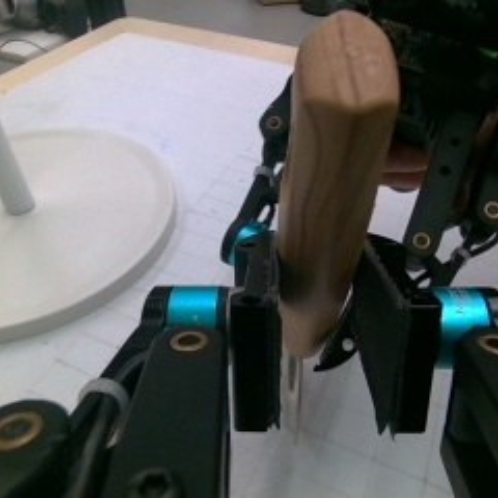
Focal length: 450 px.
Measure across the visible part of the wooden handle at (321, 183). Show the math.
Real size: about 1.7 cm
Endpoints: (282, 179), (377, 189)
Size in pixels = sqrt((377 - 282)^2 + (189 - 179)^2) = 96 px
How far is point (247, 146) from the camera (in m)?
0.392
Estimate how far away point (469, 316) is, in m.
0.082
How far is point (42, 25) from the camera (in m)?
2.106
